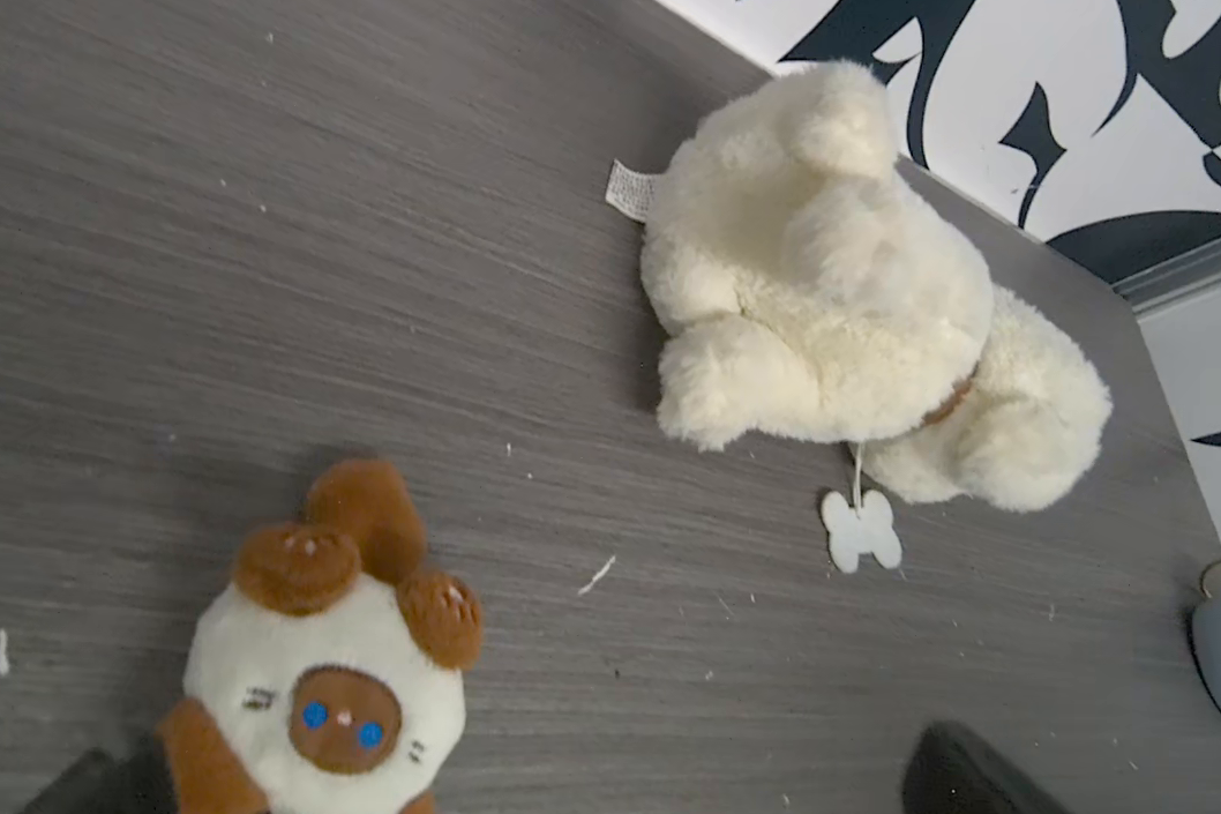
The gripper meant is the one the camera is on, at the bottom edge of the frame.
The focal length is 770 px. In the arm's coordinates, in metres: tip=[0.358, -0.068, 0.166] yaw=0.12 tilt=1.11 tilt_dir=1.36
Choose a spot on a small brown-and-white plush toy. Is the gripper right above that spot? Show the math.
Small brown-and-white plush toy: pixel (327, 711)
Where the gripper would land: (260, 798)
Error right in the image ≈ 0.011 m
Error up in the image ≈ 0.018 m
Image right, in the arm's axes = (cos(yaw), sin(yaw)) = (cos(0.12), sin(0.12)) = (0.993, 0.120)
Image up, in the arm's axes = (-sin(yaw), cos(yaw)) = (-0.120, 0.993)
Move = error right × image right + error up × image up = 0.011 × (0.993, 0.120) + 0.018 × (-0.120, 0.993) = (0.009, 0.019) m
New position = tip + move = (0.358, -0.068) + (0.009, 0.019) = (0.367, -0.049) m
Length of the move = √(0.009² + 0.019²) = 0.021 m
Lined up (within 0.02 m)? 0.021 ≥ 0.02, so no
